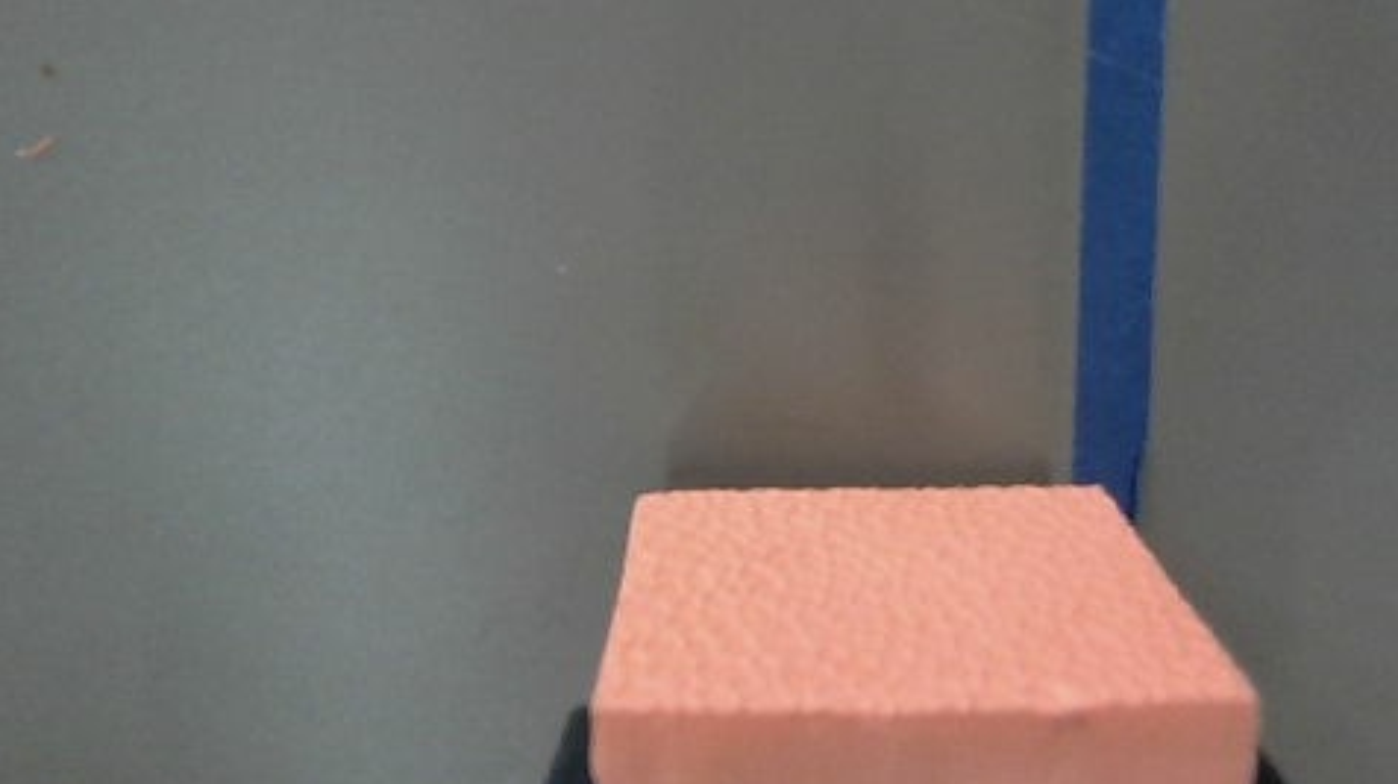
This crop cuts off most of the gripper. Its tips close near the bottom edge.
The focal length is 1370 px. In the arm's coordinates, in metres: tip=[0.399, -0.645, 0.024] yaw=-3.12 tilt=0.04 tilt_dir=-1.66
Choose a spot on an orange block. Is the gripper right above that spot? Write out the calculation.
Orange block: at (923, 732)
Where the gripper would land: (897, 771)
Offset right in the image ≈ -0.001 m
Offset up in the image ≈ 0.022 m
Image right, in the arm's axes = (cos(yaw), sin(yaw)) = (cos(-3.12), sin(-3.12)) = (-1.000, -0.022)
Image up, in the arm's axes = (-sin(yaw), cos(yaw)) = (0.022, -1.000)
Move = offset right * image right + offset up * image up = -0.001 * (-1.000, -0.022) + 0.022 * (0.022, -1.000) = (0.001, -0.022) m
Target = tip + move = (0.399, -0.645) + (0.001, -0.022) = (0.400, -0.667) m
Distance to move = sqrt(0.001^2 + (-0.022)^2) = 0.022 m
Lined up (within 0.02 m)? 0.022 >= 0.02, so no
